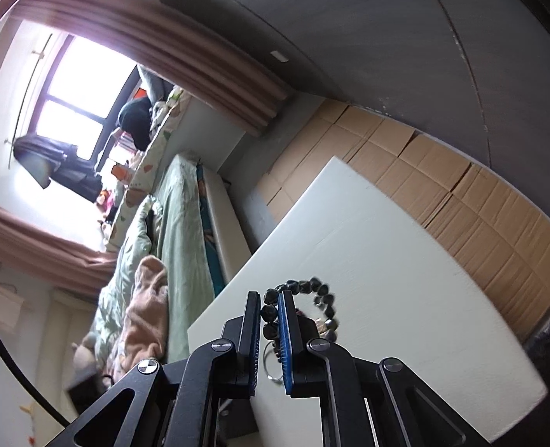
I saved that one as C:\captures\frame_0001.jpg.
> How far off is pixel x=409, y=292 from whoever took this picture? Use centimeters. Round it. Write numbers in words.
eighteen centimetres
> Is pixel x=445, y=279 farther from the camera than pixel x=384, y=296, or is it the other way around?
pixel x=384, y=296
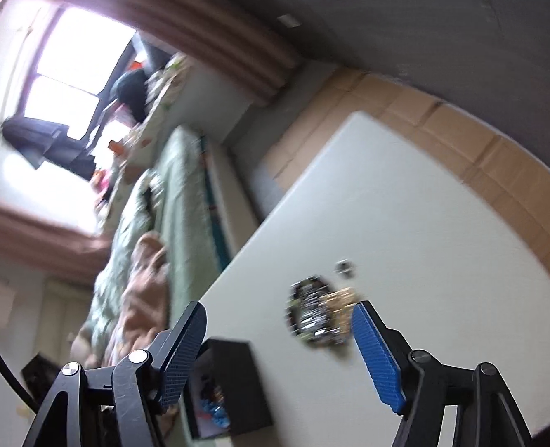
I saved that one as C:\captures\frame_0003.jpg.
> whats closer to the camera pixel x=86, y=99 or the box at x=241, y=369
the box at x=241, y=369
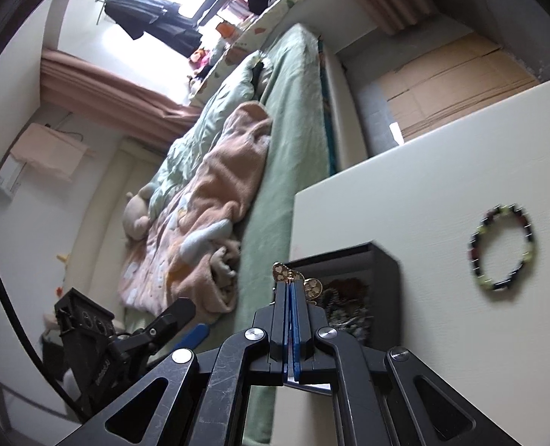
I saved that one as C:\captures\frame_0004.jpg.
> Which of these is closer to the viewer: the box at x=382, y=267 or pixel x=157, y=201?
the box at x=382, y=267
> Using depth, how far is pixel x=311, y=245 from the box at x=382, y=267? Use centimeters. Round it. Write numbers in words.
thirteen centimetres
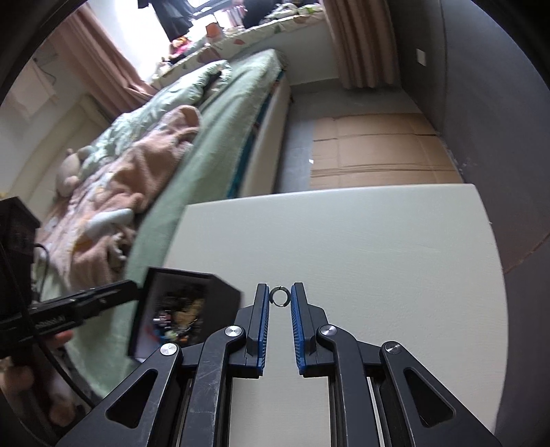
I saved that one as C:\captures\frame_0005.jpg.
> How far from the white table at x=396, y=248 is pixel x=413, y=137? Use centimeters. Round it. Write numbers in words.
ninety-seven centimetres
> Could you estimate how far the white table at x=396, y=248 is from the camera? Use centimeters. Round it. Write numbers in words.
twenty centimetres
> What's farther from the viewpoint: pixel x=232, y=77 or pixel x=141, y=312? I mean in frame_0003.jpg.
pixel x=232, y=77
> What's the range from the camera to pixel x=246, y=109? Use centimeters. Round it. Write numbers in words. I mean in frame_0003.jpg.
one hundred sixty centimetres
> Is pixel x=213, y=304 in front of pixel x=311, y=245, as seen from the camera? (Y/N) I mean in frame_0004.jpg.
N
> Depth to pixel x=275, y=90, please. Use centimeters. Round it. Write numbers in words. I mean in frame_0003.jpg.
one hundred forty-four centimetres
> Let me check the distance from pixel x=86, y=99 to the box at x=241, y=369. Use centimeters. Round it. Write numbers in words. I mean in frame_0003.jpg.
two hundred eighty-one centimetres
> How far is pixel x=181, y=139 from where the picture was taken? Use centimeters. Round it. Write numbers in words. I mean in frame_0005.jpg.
forty-seven centimetres
